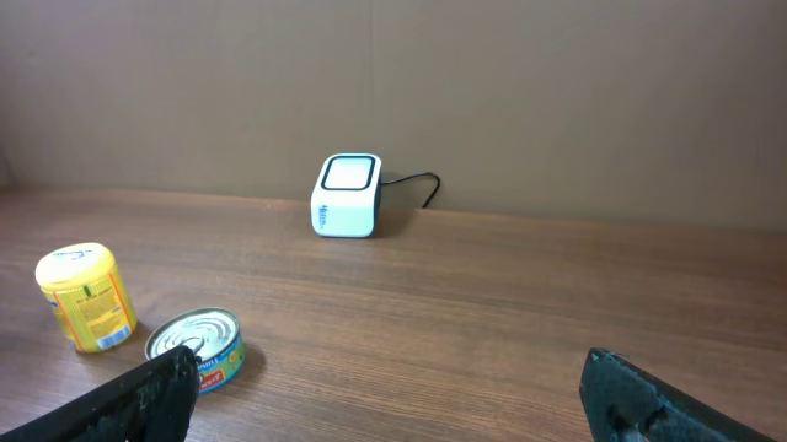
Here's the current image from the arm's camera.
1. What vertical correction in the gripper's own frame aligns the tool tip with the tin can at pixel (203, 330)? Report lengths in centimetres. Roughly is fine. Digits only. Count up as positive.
-16
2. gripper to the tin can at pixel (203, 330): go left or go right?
left
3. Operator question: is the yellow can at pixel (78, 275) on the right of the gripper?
No.
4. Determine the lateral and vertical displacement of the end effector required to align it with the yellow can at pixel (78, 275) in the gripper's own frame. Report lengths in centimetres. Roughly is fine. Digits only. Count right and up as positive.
-27, -11
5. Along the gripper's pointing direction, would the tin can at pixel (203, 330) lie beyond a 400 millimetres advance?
No.
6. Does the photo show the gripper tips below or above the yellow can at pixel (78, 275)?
Below.
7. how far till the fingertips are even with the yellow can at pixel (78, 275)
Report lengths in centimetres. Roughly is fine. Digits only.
21
